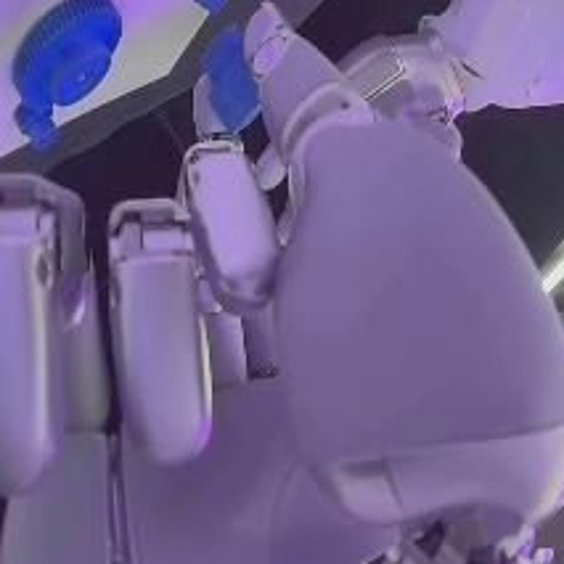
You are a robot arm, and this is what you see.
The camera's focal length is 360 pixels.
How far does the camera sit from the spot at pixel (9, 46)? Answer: around 4.6 inches
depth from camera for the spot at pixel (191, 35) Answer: around 11.1 inches
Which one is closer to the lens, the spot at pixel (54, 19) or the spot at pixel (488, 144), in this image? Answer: the spot at pixel (54, 19)
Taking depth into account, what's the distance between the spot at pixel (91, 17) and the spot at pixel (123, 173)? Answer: around 29.1 inches
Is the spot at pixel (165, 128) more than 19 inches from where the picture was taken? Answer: yes
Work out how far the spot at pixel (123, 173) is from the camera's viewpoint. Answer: around 31.6 inches
